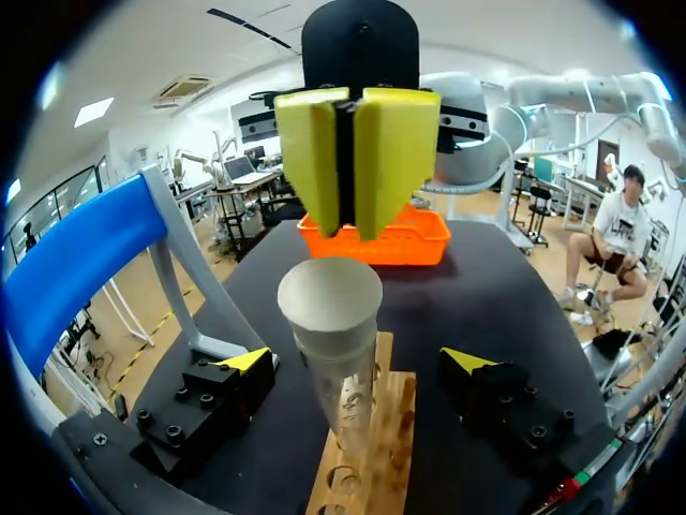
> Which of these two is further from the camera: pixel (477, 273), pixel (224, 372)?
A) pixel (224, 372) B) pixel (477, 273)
B
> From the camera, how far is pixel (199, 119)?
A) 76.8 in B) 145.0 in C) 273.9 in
B
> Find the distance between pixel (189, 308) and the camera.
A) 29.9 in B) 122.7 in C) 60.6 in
C
